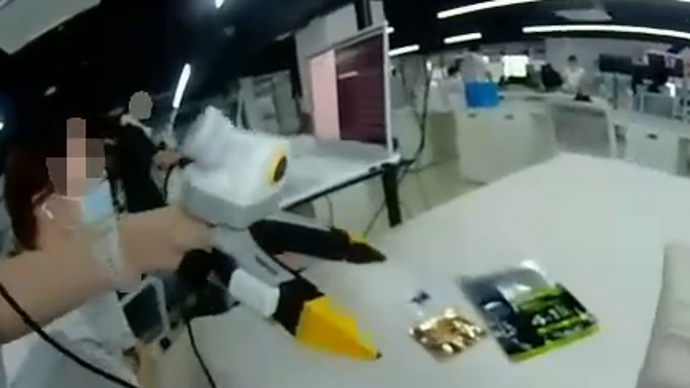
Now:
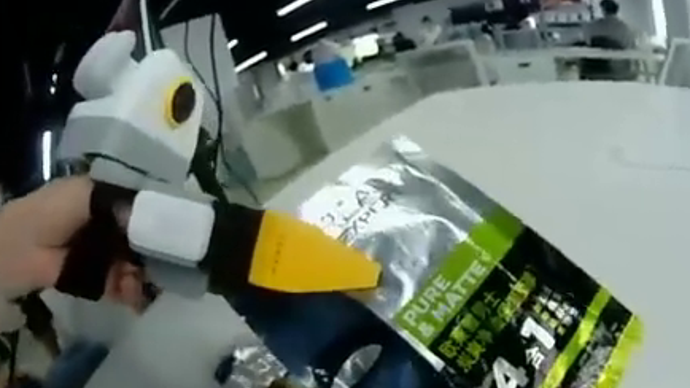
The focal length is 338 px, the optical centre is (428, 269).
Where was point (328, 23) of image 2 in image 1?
[482, 35]
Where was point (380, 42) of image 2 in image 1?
[529, 67]
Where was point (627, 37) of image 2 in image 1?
out of view
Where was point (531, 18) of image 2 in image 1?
[672, 84]
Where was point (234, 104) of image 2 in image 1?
[387, 87]
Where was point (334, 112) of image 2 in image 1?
[475, 130]
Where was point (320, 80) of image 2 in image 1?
[467, 95]
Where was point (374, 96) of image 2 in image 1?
[514, 125]
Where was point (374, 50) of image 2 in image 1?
[522, 73]
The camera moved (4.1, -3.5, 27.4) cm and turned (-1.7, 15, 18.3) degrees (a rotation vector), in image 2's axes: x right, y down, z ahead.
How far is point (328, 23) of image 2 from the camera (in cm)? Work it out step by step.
Match in image 1: (482, 35)
Lens distortion: too large to triangulate
Depth by eye ~ 374.4 cm
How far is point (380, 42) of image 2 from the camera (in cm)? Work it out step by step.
Match in image 1: (529, 67)
Lens distortion: too large to triangulate
Depth by eye ~ 404.1 cm
